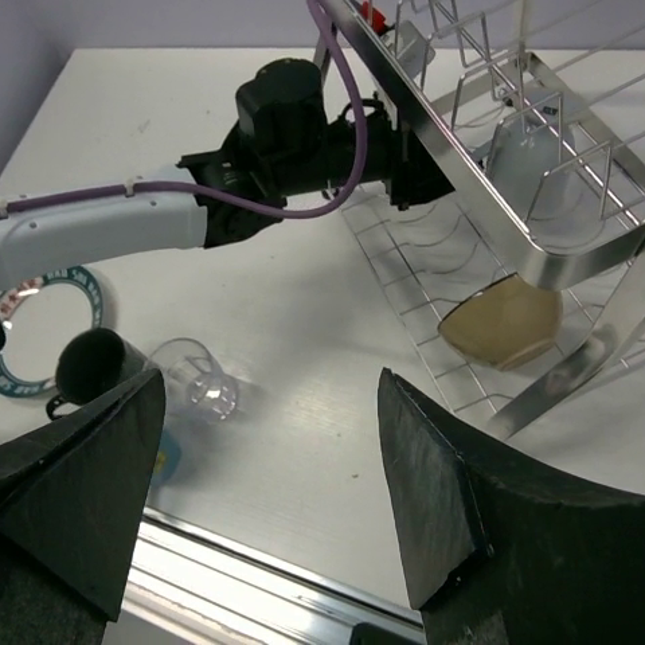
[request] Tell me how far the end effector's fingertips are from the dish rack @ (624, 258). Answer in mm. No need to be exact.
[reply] 165 mm
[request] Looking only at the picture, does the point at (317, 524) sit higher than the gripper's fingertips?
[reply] no
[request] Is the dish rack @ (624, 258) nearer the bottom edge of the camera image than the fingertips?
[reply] no
